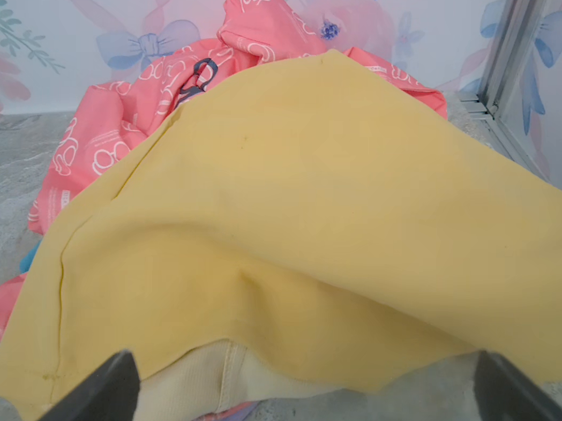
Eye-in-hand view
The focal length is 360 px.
Right now, the cloth seen at <309, 226> is 5 inches from the gripper tips.
